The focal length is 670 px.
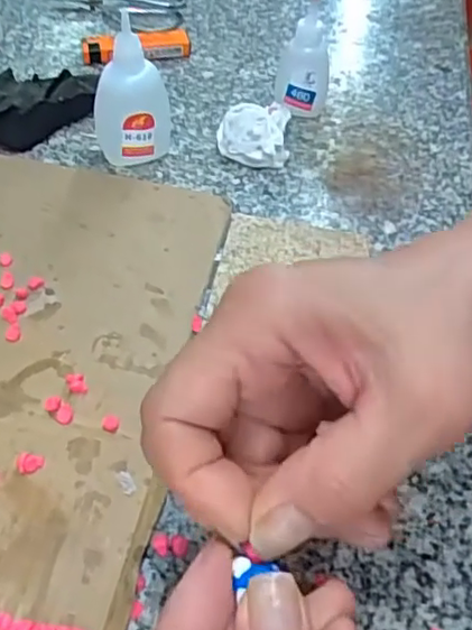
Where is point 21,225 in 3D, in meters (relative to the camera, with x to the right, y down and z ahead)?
(-0.117, -0.049, 0.359)

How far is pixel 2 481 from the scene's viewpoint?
0.871 ft

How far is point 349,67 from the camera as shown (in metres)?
0.507

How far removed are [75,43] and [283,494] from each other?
17.22 inches

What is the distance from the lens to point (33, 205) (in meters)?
0.372

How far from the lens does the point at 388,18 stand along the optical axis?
0.563m

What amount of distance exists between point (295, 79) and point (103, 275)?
0.639 ft

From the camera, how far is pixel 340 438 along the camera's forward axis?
176mm

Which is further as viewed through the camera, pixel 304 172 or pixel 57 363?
pixel 304 172

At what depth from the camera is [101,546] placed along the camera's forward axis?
254mm

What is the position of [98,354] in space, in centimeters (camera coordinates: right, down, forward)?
(-6.4, 1.8, 30.9)

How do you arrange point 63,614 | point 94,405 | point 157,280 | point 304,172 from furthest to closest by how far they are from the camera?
point 304,172
point 157,280
point 94,405
point 63,614

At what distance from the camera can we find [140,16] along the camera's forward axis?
0.533 meters

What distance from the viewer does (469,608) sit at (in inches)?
10.00

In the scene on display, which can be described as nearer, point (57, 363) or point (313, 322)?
point (313, 322)

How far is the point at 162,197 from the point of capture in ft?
1.262

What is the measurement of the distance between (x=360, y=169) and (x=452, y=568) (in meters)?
0.245

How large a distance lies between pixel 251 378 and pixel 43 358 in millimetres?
155

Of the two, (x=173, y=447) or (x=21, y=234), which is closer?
(x=173, y=447)

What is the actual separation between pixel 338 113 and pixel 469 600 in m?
0.318

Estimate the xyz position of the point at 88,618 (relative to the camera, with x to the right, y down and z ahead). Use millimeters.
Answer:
(-52, 106, 236)

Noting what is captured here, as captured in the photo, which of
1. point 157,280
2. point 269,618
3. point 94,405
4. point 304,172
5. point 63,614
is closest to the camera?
point 269,618

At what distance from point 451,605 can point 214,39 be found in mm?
428
